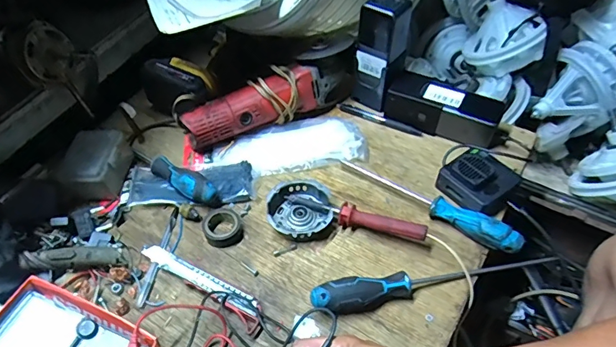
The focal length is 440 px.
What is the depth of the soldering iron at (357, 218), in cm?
56.0
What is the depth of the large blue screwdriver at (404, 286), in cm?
51.0
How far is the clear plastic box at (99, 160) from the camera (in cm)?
62.7
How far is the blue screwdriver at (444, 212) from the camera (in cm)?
57.3
